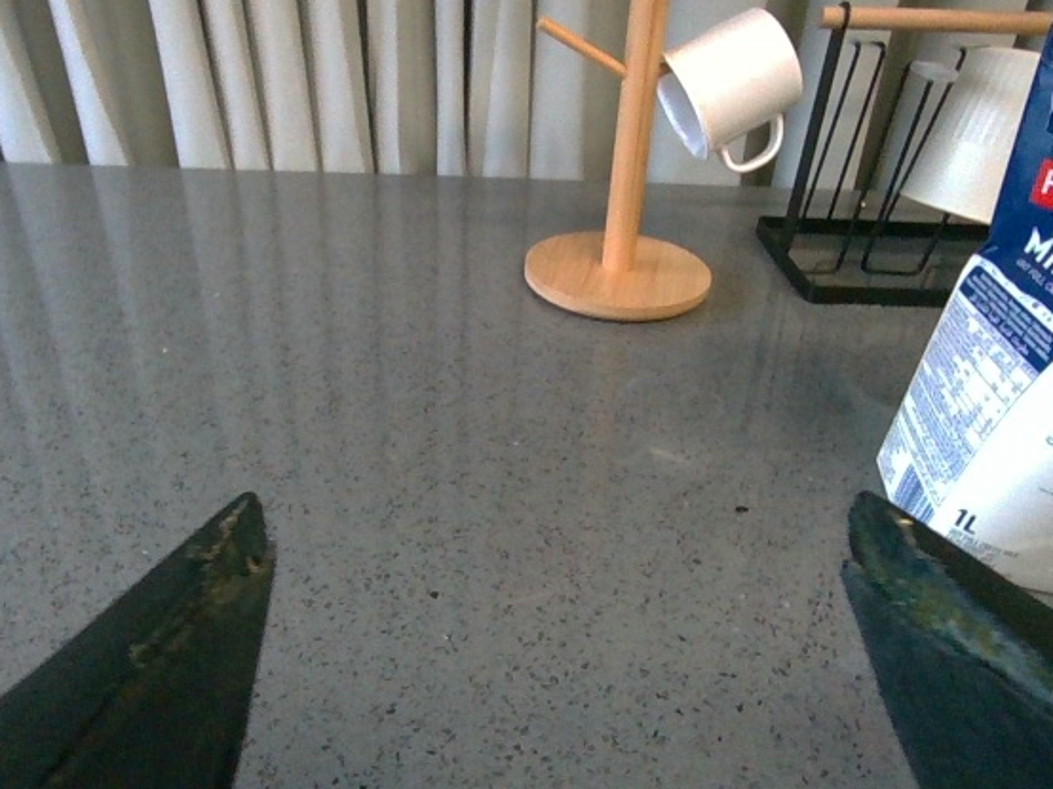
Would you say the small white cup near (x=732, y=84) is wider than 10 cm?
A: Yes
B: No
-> B
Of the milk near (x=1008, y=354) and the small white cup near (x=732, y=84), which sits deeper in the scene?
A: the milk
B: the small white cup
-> B
